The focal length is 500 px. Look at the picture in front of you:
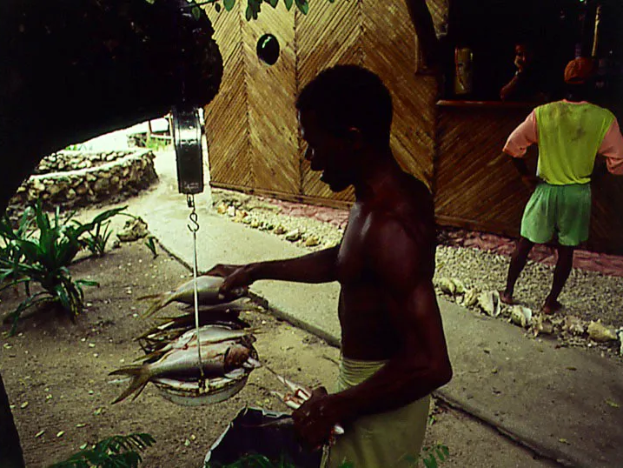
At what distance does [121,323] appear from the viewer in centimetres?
492

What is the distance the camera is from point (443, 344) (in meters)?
1.40

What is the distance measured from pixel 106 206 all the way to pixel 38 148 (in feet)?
28.6

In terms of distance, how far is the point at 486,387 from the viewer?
11.5ft

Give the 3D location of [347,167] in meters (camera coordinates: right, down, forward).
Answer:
(0.11, -0.20, 1.52)

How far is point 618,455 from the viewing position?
112 inches

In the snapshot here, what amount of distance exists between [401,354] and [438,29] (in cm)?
577

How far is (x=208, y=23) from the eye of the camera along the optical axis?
1693mm

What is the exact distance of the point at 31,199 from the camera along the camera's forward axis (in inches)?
355

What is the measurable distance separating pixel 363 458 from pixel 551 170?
3495 mm

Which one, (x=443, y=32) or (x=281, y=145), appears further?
(x=281, y=145)

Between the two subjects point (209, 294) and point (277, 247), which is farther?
point (277, 247)

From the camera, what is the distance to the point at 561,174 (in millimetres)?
4256

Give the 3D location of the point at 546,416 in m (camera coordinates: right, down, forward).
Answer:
(1.50, 1.16, 3.19)

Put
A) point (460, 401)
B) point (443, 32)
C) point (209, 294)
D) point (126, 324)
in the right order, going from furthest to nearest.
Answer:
point (443, 32) > point (126, 324) > point (460, 401) > point (209, 294)

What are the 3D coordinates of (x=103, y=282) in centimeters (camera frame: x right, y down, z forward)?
(-246, 57, 591)

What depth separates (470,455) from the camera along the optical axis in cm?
299

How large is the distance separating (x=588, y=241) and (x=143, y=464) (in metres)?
5.16

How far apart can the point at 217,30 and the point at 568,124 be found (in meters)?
6.56

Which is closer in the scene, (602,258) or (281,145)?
(602,258)

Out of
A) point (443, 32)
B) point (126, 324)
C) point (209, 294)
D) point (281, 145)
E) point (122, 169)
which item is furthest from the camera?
point (122, 169)

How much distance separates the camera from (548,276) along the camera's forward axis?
5323 millimetres

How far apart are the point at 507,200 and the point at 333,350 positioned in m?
3.20
